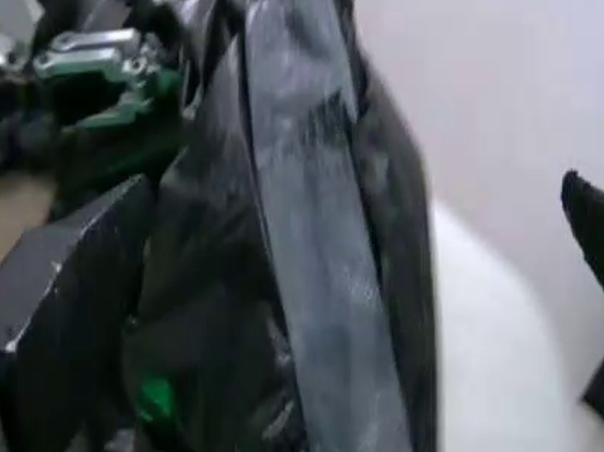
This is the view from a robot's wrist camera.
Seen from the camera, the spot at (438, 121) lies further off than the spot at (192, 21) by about thirty-six centimetres.
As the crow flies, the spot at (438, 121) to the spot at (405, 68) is nine centimetres.
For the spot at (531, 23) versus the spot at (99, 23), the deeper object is the spot at (531, 23).
